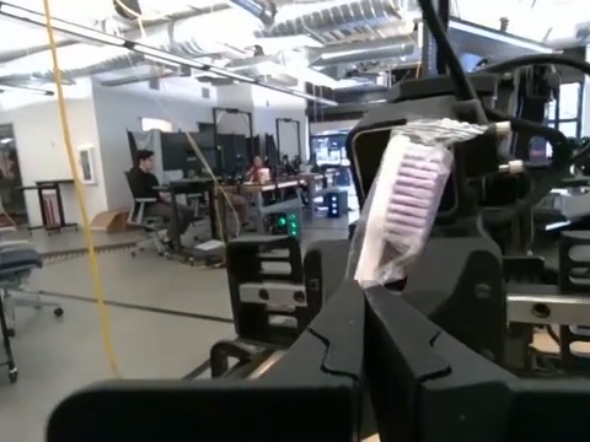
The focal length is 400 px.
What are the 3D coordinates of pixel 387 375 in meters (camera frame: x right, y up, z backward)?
(0.018, -0.030, -0.076)

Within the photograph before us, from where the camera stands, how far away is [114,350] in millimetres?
2534

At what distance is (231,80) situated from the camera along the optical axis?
5.740 metres

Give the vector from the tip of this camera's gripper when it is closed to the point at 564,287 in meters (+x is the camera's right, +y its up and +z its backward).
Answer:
(0.085, -0.005, -0.035)

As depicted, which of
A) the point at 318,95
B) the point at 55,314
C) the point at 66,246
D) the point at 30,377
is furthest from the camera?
the point at 318,95

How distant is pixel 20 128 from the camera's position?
18.778 ft

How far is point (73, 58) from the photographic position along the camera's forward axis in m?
5.257

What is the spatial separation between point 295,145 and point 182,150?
70.91 inches

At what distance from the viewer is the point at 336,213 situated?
235.05 inches

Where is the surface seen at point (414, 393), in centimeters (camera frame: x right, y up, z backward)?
(1.9, -2.7, -6.0)

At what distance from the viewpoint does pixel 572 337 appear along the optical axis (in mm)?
145

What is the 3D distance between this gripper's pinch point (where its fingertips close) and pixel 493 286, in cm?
5.7

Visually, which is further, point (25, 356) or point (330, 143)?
point (330, 143)

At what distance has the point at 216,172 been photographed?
4557mm

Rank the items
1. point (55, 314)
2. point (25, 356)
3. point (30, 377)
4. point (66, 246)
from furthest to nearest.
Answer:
point (66, 246), point (55, 314), point (25, 356), point (30, 377)

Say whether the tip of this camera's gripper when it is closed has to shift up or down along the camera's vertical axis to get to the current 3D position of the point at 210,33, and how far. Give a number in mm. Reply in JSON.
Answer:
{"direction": "up", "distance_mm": 2171}

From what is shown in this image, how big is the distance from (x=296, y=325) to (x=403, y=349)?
0.441 ft

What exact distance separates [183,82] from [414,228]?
6244 mm

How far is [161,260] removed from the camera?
182.07 inches

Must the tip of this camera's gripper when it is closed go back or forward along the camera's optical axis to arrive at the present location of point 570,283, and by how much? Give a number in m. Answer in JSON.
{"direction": "forward", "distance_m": 0.034}

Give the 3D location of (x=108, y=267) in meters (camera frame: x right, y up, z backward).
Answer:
(-2.035, -0.507, -4.500)

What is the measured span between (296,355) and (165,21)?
5.171 metres

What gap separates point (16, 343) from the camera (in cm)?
270.7

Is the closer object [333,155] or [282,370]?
[282,370]

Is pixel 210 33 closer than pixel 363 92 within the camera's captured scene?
Yes

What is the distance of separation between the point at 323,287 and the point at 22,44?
246.58 inches

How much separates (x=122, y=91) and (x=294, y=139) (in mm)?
2502
